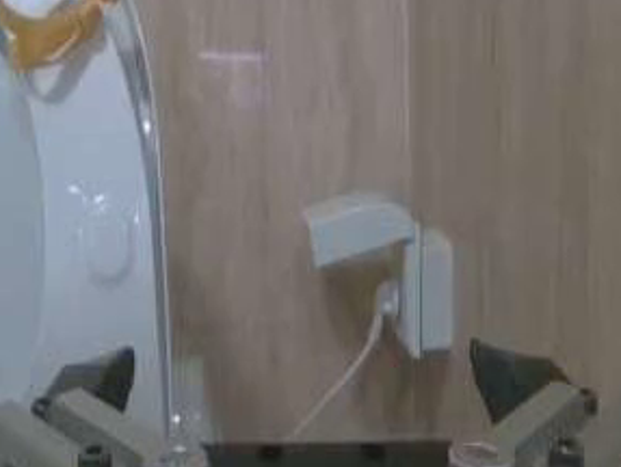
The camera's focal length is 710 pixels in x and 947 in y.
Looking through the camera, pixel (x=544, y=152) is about 21.0 inches away.
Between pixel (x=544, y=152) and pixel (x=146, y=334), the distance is 12.3 inches.
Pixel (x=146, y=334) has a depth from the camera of 19.7 inches.
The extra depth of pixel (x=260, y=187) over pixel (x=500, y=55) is 9.9 inches.
